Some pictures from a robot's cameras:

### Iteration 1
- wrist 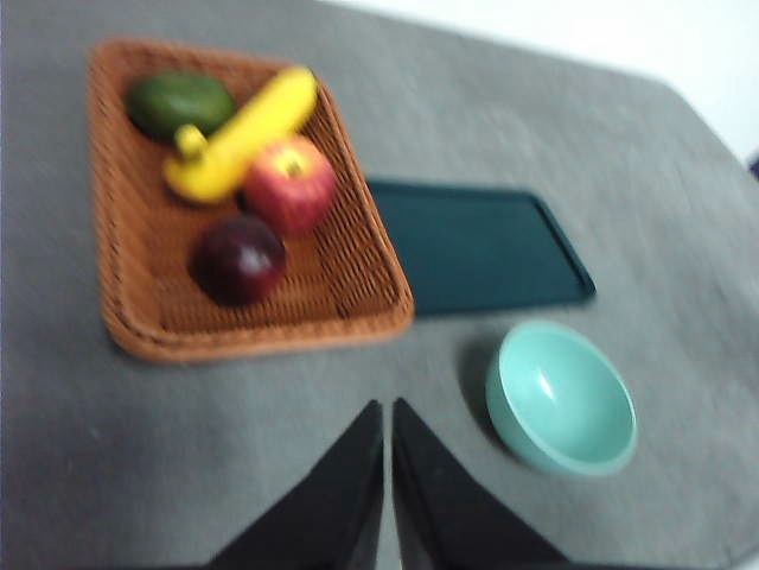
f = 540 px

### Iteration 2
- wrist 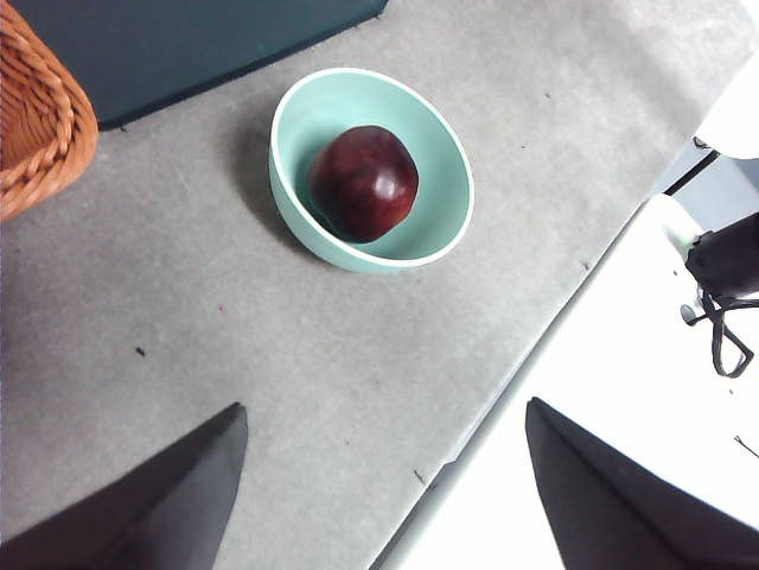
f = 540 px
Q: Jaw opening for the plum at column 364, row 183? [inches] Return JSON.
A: {"estimate_in": 2.3}
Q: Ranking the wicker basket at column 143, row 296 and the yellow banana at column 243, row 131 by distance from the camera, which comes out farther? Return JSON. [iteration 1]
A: {"estimate": "yellow banana"}
